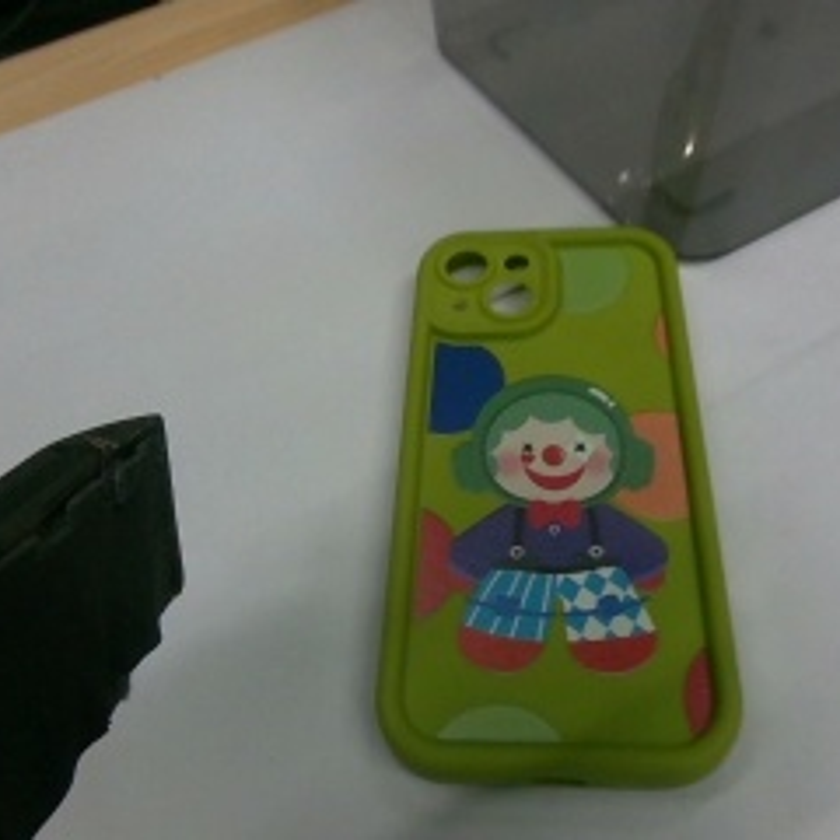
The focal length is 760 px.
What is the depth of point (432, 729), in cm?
15.5
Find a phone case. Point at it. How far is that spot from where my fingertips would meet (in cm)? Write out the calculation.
Where the fingertips would meet: pixel (544, 471), depth ≈ 11.4 cm
Phone case: pixel (558, 663), depth ≈ 16.1 cm
Forward = object depth - fingertip depth = 16.1 - 11.4 = 4.7 cm
Right of the fingertips ≈ 0.7 cm
Down from the fingertips ≈ 4.4 cm
Total distance = √(forward² + right² + down²) = √(4.7² + 0.7² + 4.4²) = 6.5 cm
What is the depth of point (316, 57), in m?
0.309
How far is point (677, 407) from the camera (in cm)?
19.3
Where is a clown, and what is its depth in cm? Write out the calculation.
Position in the image: (554, 554)
Edge pixels: (474, 525), (642, 525)
Size in the image = 642 - 474 = 168 px
Real size ≈ 3.9 cm
Depth = focal length × real size / size in the image = 760 × 3.9 / 168 = 17.6 cm
